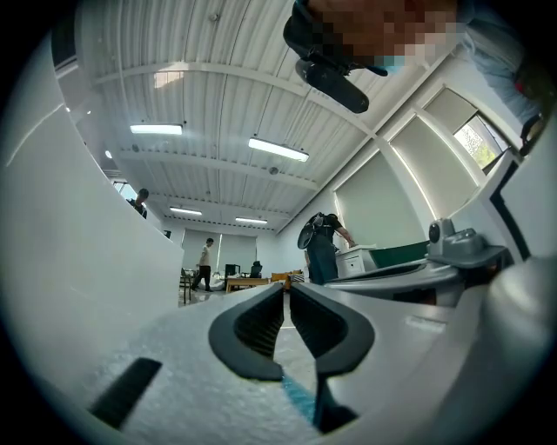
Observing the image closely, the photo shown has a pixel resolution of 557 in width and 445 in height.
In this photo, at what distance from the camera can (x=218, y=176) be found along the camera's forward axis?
309.4 centimetres

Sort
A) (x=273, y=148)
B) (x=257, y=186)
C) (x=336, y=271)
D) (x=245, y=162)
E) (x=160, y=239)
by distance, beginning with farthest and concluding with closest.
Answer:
(x=257, y=186)
(x=245, y=162)
(x=273, y=148)
(x=336, y=271)
(x=160, y=239)

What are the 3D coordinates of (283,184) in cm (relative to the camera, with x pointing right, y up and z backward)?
(2.9, 107.1, -360.2)

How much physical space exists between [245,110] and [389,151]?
103.12 inches

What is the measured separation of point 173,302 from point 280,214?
4588mm

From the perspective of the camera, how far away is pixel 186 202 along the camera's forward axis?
3.859m

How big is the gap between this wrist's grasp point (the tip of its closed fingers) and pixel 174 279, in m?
0.853

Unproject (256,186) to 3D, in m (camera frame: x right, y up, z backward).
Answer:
(-0.728, 1.023, -3.580)

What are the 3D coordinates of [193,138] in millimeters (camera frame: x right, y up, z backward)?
(-1722, 1641, -2013)

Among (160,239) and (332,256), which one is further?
(332,256)

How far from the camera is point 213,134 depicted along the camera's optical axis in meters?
2.022

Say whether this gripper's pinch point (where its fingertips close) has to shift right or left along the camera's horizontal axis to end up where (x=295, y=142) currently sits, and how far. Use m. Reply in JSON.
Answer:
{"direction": "right", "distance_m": 0.259}

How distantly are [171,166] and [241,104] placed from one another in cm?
236.4

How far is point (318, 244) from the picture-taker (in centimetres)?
186.6

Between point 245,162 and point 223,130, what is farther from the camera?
point 245,162

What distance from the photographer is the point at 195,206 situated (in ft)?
13.567

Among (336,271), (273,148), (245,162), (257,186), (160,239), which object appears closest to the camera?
(160,239)

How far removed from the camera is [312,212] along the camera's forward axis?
13.462ft

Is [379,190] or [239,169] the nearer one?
[379,190]

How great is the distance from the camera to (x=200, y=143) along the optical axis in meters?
2.151

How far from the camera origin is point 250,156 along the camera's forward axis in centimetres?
262.1

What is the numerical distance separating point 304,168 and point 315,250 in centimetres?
212.9

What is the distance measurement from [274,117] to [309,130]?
0.702 metres

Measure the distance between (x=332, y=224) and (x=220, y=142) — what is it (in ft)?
8.525

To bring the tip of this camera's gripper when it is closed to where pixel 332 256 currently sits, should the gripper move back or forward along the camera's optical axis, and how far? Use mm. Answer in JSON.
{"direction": "forward", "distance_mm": 1684}

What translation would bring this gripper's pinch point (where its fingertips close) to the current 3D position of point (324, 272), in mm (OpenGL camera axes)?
(583, -651, -1635)

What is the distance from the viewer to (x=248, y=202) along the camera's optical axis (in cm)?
425.9
